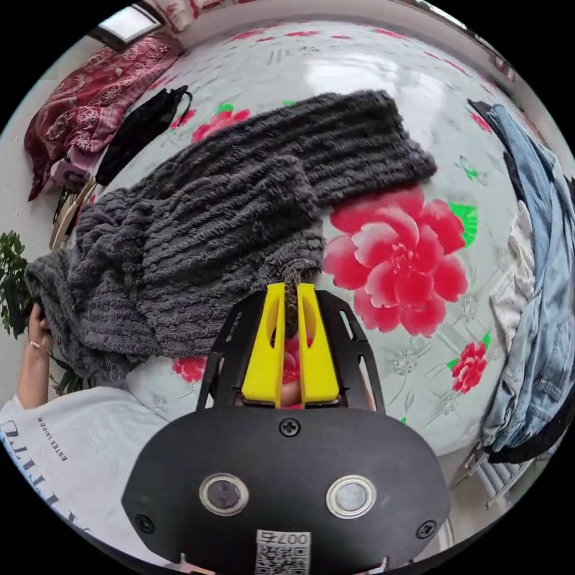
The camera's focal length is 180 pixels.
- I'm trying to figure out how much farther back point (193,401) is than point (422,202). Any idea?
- 6.1 centimetres
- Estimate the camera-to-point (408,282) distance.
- 18.9 centimetres
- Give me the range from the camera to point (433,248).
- 18.1 centimetres
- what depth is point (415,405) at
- 17.7 centimetres
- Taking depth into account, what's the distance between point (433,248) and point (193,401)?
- 43.6 centimetres
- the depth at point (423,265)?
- 18.4 centimetres
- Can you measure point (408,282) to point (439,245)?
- 7.1 centimetres
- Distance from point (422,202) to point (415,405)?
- 27.9 centimetres
